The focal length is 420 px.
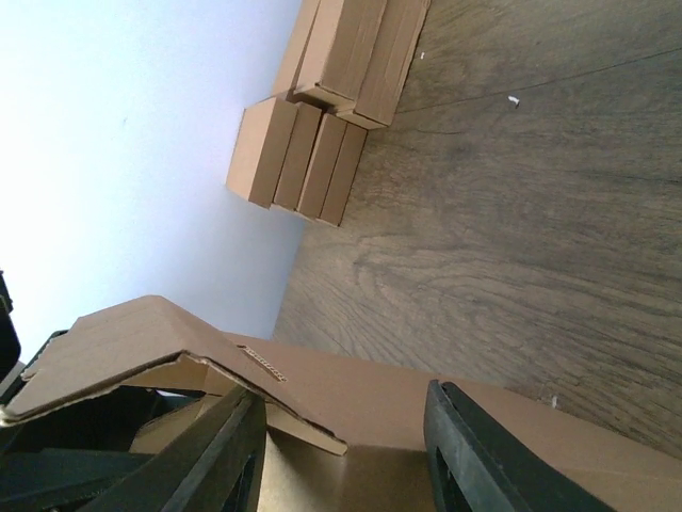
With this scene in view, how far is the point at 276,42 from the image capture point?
0.68 meters

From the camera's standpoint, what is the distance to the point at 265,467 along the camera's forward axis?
0.315 ft

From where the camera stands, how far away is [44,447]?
0.18m

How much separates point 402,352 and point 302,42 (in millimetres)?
433

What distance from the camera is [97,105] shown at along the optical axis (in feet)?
1.96

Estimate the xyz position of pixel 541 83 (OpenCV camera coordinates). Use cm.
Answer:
(15.5, -13.1, 31.4)

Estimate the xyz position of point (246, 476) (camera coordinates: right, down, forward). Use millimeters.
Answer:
(-19, 45, 85)

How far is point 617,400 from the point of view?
0.723 feet

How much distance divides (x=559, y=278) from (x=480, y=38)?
0.25 meters

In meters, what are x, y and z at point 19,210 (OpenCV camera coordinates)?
(-0.454, -0.064, 0.585)

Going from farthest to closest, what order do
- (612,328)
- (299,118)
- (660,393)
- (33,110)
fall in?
1. (33,110)
2. (299,118)
3. (612,328)
4. (660,393)

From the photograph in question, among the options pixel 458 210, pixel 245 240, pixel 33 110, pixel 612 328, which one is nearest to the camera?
pixel 612 328

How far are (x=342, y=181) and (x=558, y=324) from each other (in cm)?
35.7

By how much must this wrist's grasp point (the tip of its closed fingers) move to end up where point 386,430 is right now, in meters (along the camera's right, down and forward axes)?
(0.010, 0.007, 0.003)

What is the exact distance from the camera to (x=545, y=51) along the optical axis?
31.8 cm

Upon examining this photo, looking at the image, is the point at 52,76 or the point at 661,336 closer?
the point at 661,336

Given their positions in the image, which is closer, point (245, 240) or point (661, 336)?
point (661, 336)

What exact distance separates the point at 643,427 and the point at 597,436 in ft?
0.13

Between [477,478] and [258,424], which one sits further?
[258,424]

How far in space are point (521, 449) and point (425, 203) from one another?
0.36 meters

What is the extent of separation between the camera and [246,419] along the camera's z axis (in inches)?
3.19

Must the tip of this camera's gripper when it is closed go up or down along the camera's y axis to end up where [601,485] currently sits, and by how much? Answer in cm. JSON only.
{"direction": "down", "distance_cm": 3.4}

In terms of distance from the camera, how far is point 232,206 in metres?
0.71

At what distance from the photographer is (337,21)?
0.46 meters

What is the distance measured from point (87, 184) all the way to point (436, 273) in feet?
1.75

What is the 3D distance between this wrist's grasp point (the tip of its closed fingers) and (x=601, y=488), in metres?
0.09

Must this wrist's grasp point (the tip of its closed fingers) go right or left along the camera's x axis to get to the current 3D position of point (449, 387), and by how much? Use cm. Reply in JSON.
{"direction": "right", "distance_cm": 2.2}
